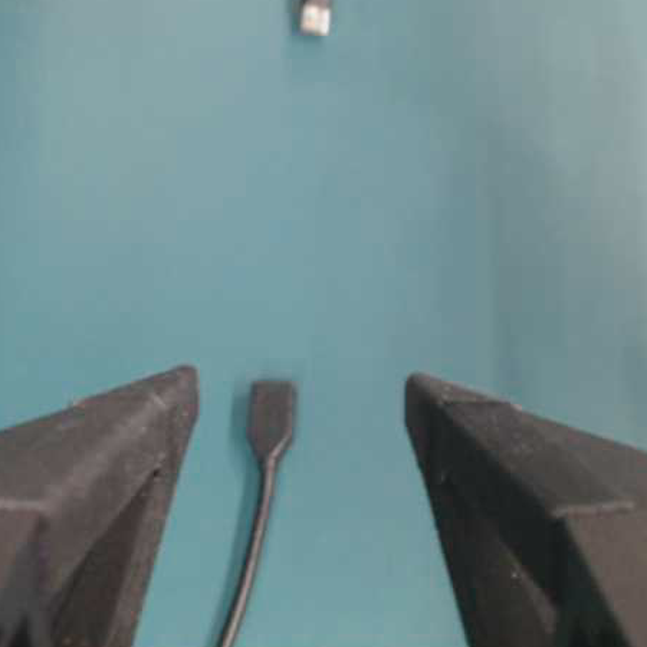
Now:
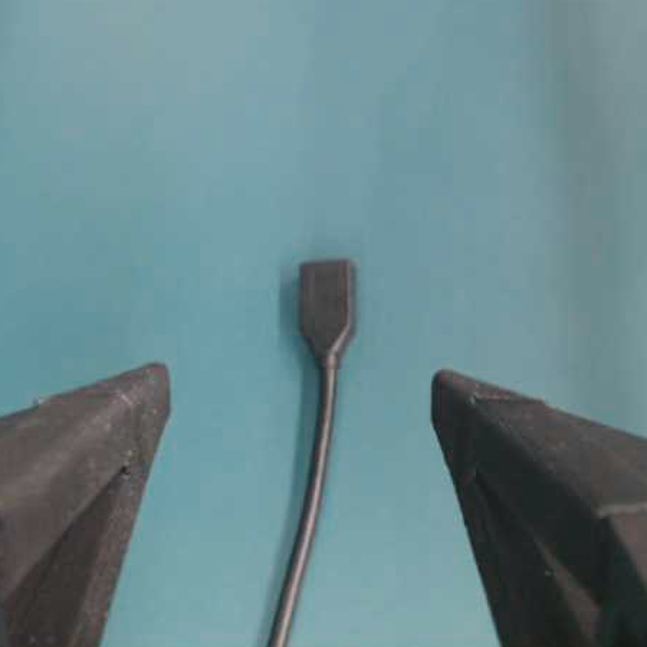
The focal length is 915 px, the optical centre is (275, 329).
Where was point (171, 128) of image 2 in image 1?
[153, 264]
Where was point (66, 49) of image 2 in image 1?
[71, 192]
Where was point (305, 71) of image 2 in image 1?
[267, 229]
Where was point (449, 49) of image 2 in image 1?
[383, 223]
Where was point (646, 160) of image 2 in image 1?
[534, 324]
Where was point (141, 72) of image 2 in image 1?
[132, 217]
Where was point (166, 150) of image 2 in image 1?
[147, 281]
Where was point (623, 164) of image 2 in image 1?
[516, 325]
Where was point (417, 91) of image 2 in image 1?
[356, 253]
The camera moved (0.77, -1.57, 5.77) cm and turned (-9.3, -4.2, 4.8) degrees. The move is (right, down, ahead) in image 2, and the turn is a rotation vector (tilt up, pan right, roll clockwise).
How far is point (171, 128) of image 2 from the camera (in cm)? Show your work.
Same point in image 1: (153, 264)
Lens distortion: small
Corrected for the turn = (153, 264) rotated by (9.3, 4.2, -4.8) degrees = (207, 121)
Disparity in x = 207 − 171 = 36 px
Pixels from centre = 207 − 275 = -68 px
Depth = (focal length × move right − pixels from centre × move ahead) / disparity = (915 × 0.77 − (-68) × 5.77) / 36 = (704.55 − (-392.36)) / 36 = 1096.91 / 36 = 30.5 cm
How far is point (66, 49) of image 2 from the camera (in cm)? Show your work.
Same point in image 1: (71, 192)
Lens distortion: small
Corrected for the turn = (71, 192) rotated by (9.3, 4.2, -4.8) degrees = (117, 54)
Disparity in x = 117 − 66 = 51 px
Pixels from centre = 117 − 275 = -158 px
Depth = (focal length × move right − pixels from centre × move ahead) / disparity = (915 × 0.77 − (-158) × 5.77) / 51 = (704.55 − (-911.66)) / 51 = 1616.21 / 51 = 31.7 cm
